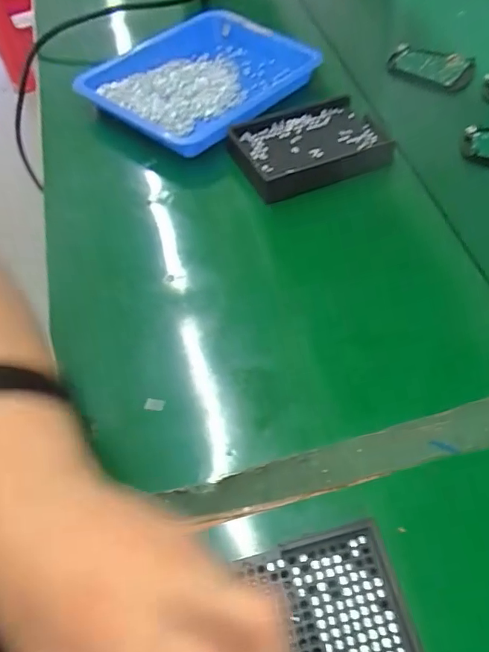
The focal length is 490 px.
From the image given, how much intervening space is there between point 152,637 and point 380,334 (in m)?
0.48

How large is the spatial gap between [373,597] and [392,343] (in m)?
0.38

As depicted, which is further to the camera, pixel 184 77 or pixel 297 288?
pixel 184 77

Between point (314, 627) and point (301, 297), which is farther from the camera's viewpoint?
point (301, 297)

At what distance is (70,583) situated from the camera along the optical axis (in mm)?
149

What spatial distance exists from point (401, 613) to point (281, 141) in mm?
435

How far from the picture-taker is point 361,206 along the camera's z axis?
497 mm

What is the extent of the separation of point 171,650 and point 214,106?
54.2 cm

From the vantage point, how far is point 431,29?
115.9 cm

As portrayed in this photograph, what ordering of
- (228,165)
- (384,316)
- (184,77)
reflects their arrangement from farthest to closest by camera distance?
1. (184,77)
2. (384,316)
3. (228,165)

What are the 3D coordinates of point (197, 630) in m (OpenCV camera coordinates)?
(-0.014, 0.097, 0.142)

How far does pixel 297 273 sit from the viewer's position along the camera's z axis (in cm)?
53.0

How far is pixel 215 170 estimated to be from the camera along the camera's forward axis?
1.681 ft

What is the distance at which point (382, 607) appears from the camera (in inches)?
9.04

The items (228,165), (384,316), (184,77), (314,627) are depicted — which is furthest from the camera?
(184,77)

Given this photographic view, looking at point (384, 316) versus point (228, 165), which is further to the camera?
point (384, 316)

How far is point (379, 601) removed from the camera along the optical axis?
0.23m

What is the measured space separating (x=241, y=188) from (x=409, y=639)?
0.39m

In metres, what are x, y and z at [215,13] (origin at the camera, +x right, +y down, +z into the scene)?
(-0.022, -0.359, 0.672)

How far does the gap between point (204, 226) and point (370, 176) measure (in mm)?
168

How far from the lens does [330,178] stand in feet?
1.58

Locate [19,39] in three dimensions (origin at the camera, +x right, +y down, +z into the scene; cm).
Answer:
(-86.9, -110.6, 237.2)

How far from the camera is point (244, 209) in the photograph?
1.594 ft
